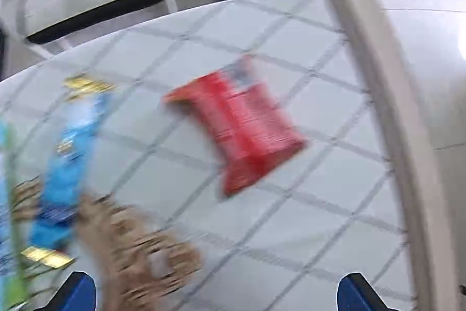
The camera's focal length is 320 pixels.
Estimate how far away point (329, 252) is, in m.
0.255
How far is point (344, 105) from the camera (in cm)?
26.3
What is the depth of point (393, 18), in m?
0.990
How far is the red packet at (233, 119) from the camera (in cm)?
26.3
